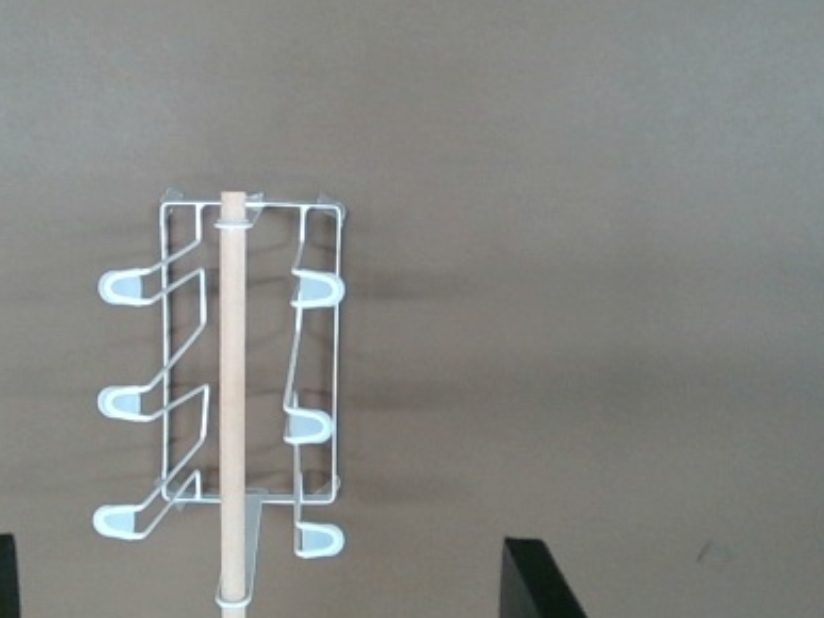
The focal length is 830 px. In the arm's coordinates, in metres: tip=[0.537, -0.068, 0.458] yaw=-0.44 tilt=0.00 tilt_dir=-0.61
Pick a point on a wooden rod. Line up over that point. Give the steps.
Wooden rod: pixel (231, 201)
Spot straight below the gripper: (296, 303)
Offset right in the image ≈ -0.030 m
Offset up in the image ≈ 0.078 m
Image right, in the arm's axes = (cos(yaw), sin(yaw)) = (cos(-0.44), sin(-0.44)) = (0.905, -0.426)
Image up, in the arm's axes = (-sin(yaw), cos(yaw)) = (0.426, 0.905)
Move = offset right · image right + offset up · image up = -0.030 · (0.905, -0.426) + 0.078 · (0.426, 0.905) = (0.006, 0.083) m
Target = tip + move = (0.537, -0.068) + (0.006, 0.083) = (0.543, 0.015) m
Distance to move = √(0.006² + 0.083²) = 0.083 m
Lined up before moving (within 0.02 m)? 0.083 ≥ 0.02, so no
